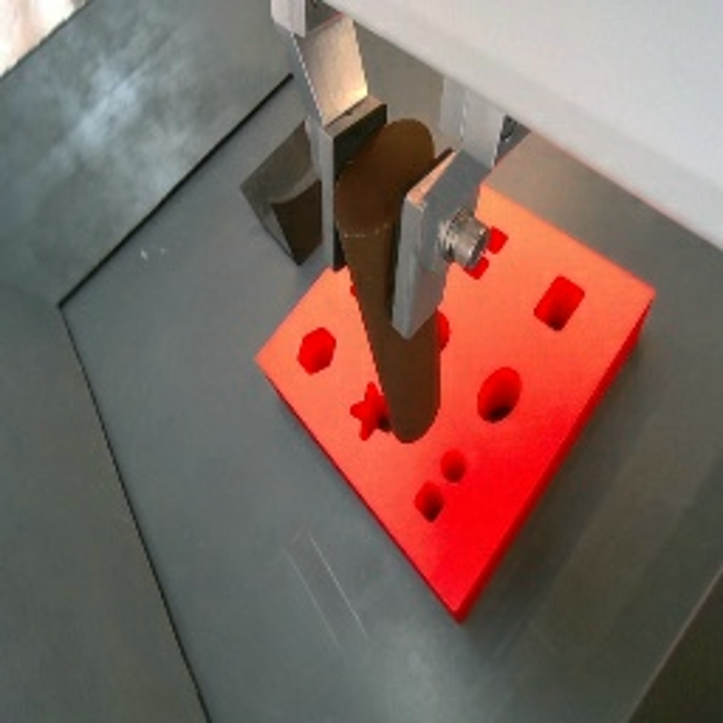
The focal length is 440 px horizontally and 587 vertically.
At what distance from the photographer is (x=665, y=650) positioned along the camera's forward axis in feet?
0.920

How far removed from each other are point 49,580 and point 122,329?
24.9 centimetres

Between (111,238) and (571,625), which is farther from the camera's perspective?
(111,238)

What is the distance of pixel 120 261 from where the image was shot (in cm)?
58.5

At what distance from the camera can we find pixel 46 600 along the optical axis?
337 millimetres

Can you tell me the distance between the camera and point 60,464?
418 mm

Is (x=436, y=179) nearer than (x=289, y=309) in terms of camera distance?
Yes

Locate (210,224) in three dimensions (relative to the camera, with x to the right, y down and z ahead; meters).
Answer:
(-0.182, -0.134, 0.563)

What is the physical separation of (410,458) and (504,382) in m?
0.087

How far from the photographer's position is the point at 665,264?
0.379m

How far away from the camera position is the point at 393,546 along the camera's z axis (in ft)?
1.151

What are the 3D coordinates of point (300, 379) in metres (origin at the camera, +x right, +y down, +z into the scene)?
(-0.044, 0.010, 0.374)

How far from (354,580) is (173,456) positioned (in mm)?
211

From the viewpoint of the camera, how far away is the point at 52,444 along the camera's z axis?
0.429m

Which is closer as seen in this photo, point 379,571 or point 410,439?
point 410,439

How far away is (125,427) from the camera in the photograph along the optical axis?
0.472 m

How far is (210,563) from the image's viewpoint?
1.270 ft

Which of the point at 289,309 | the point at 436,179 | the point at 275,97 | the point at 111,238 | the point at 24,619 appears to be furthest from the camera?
the point at 275,97

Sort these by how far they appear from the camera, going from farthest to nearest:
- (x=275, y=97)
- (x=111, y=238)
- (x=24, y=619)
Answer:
(x=275, y=97)
(x=111, y=238)
(x=24, y=619)

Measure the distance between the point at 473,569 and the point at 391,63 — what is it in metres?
0.504

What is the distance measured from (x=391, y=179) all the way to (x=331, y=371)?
0.247 metres

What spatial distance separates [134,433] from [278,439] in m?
0.169

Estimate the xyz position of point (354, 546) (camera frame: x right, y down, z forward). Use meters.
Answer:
(0.001, 0.111, 0.359)
